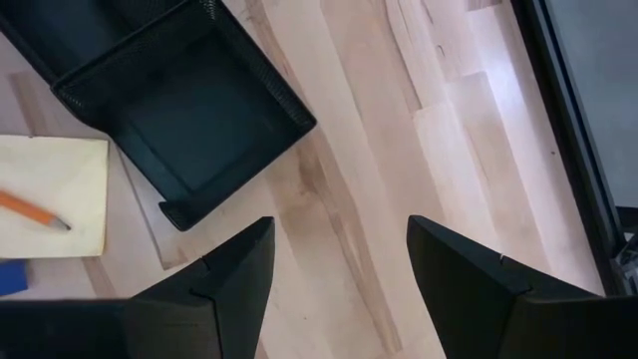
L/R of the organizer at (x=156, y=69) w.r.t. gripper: Left
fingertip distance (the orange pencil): 0.211 metres
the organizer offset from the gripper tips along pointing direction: 0.139 metres
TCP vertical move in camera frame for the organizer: Up
